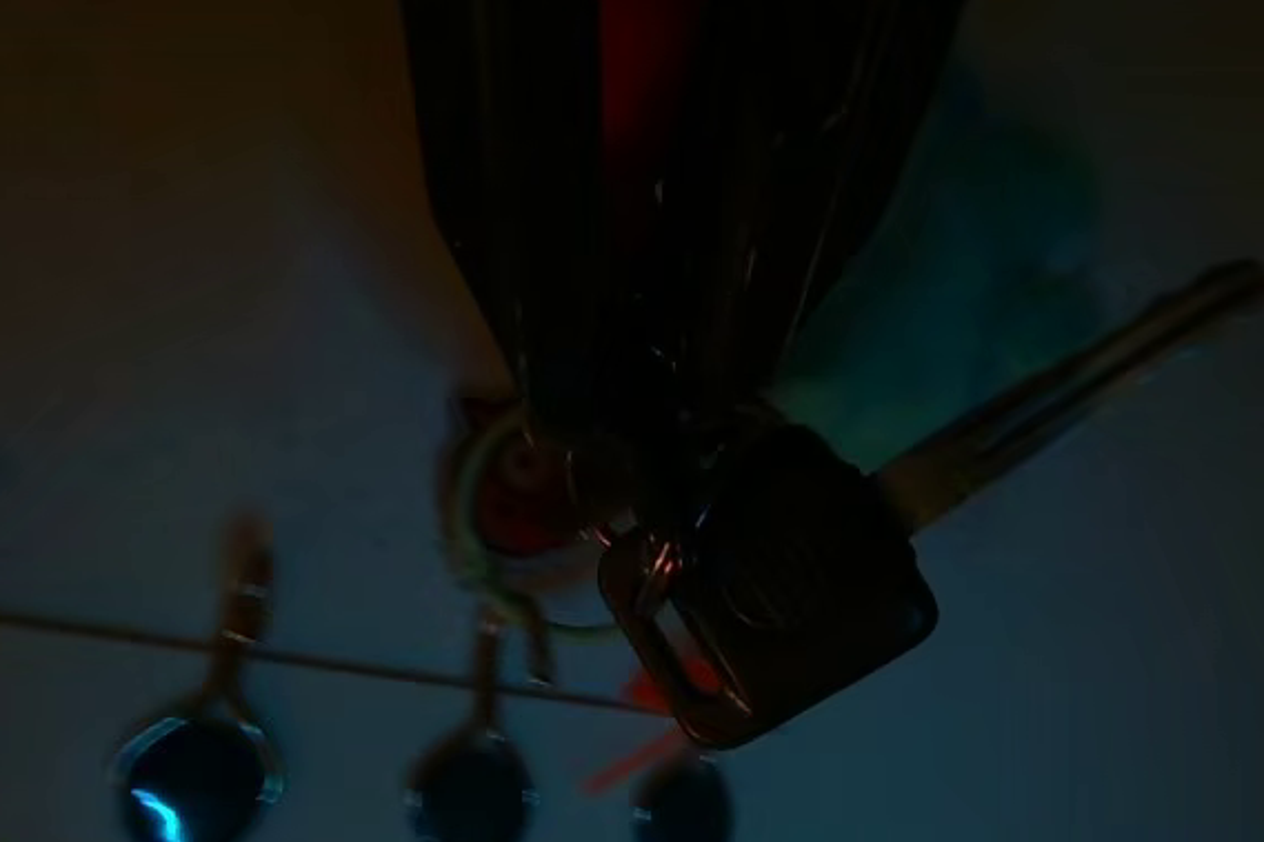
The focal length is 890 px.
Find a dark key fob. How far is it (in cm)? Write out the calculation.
Pixel: (791, 580)
Opposite edges: (637, 654), (887, 504)
Size in pixels = √((887 - 637)² + (654 - 504)²) = 292 px
True size ≈ 3.3 cm
Depth = focal length · true size / size in pixels = 890 · 3.3 / 292 = 10.1 cm
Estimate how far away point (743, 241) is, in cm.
7.4
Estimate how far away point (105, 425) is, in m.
0.13
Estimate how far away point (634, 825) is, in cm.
17.0
